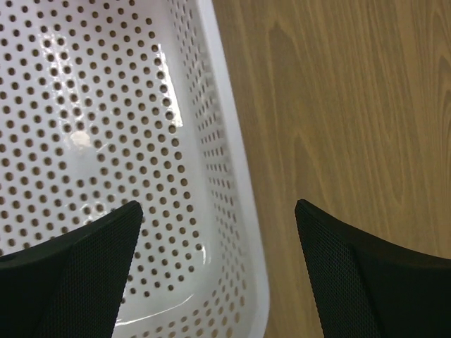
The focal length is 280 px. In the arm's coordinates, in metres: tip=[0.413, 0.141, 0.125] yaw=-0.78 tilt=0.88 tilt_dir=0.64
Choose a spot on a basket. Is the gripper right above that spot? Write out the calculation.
Basket: pixel (118, 113)
Where the gripper would land: (201, 191)
Gap right in the image ≈ -0.072 m
Gap up in the image ≈ 0.071 m
Image right, in the arm's axes = (cos(yaw), sin(yaw)) = (cos(-0.78), sin(-0.78)) = (0.711, -0.703)
Image up, in the arm's axes = (-sin(yaw), cos(yaw)) = (0.703, 0.711)
Move = gap right × image right + gap up × image up = -0.072 × (0.711, -0.703) + 0.071 × (0.703, 0.711) = (-0.001, 0.101) m
Target = tip + move = (0.413, 0.141) + (-0.001, 0.101) = (0.412, 0.242) m
Distance to move = √((-0.001)² + 0.101²) = 0.101 m
Lined up (within 0.02 m)? 0.101 ≥ 0.02, so no
